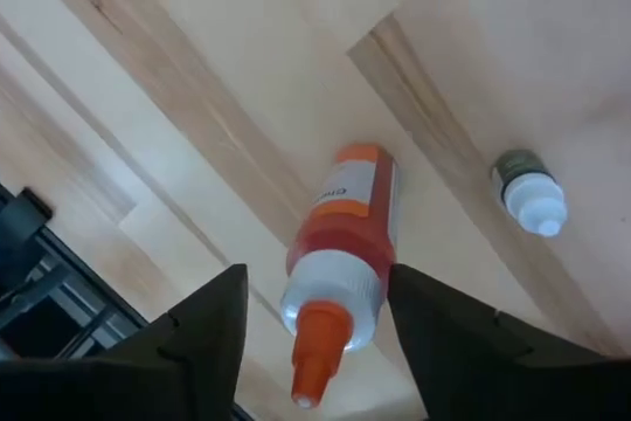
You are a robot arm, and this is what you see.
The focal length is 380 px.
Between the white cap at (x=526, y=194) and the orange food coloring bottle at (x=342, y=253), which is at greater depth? That's the white cap.
